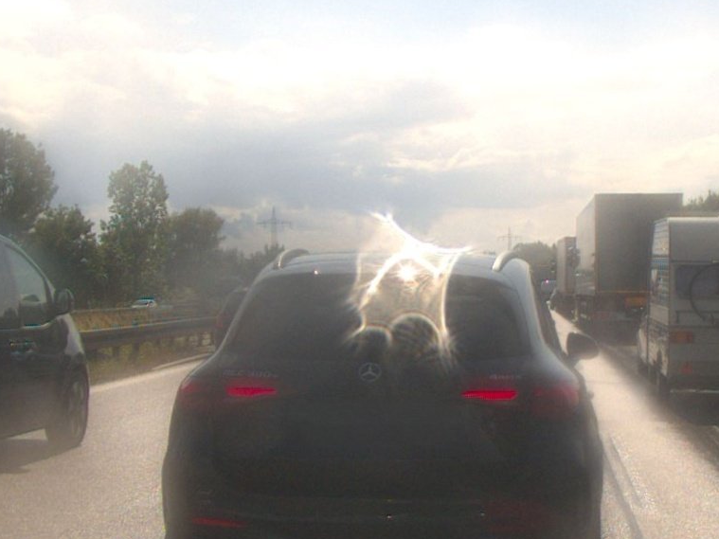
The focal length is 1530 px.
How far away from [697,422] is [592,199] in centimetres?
2506

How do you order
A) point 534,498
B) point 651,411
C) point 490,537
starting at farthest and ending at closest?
point 651,411
point 534,498
point 490,537

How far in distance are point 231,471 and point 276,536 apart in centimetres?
29

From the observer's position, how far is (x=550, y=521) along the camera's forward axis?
577 cm

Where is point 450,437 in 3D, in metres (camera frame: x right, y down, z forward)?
(0.35, 0.61, 5.81)

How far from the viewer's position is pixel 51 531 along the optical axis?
9.36 metres

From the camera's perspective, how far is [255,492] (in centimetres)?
590

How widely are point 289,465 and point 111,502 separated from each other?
5190 millimetres

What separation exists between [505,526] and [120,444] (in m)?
9.67

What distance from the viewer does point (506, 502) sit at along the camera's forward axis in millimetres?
5805

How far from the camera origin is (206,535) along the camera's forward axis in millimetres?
5881

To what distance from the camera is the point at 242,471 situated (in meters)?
5.91

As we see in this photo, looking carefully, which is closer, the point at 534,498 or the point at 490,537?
the point at 490,537

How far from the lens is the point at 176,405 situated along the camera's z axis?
5.99 meters

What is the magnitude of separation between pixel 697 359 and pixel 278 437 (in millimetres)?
13837

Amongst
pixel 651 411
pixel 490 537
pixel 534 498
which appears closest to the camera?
pixel 490 537

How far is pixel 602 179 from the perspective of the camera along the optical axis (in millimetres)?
43673

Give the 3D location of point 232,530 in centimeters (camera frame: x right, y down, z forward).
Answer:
(-48, 95, 589)

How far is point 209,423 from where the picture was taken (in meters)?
5.95

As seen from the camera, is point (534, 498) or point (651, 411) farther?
point (651, 411)

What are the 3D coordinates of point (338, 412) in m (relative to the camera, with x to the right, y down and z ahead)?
(-0.08, 0.53, 6.00)

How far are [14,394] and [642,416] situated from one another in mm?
8165
